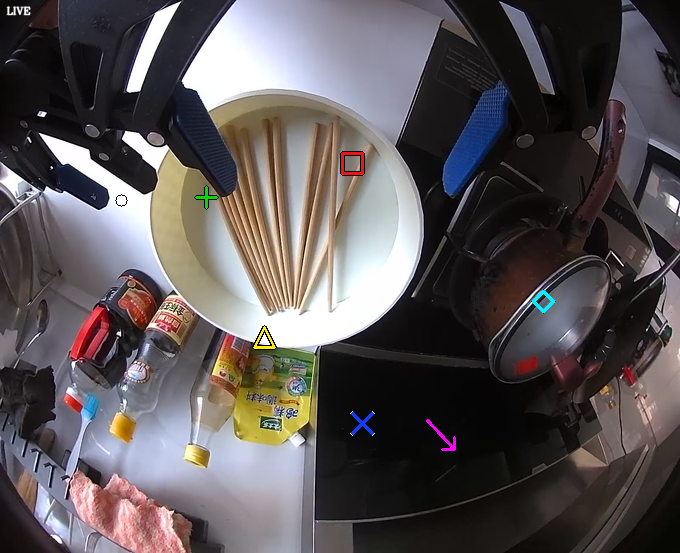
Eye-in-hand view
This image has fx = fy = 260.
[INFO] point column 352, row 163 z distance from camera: 25.3 cm
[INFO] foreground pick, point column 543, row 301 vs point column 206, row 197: Point column 543, row 301
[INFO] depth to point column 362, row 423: 33.6 cm
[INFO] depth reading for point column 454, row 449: 31.9 cm
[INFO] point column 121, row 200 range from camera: 28.5 cm
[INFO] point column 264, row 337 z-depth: 32.8 cm
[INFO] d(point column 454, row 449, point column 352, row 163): 44.4 cm
